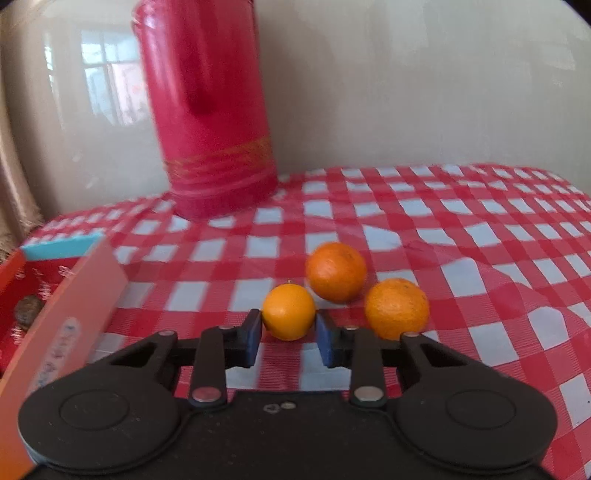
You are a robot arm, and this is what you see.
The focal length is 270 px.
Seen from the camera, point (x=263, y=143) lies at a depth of 12.4 in.
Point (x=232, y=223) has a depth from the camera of 11.9 in.
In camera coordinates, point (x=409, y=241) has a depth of 9.1 in.
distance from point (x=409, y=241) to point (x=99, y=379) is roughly 9.5 in
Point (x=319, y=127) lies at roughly 15.4 in from the camera.
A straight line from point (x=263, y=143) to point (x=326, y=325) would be 10.4 in long.
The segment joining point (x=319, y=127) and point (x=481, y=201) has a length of 10.2 in.
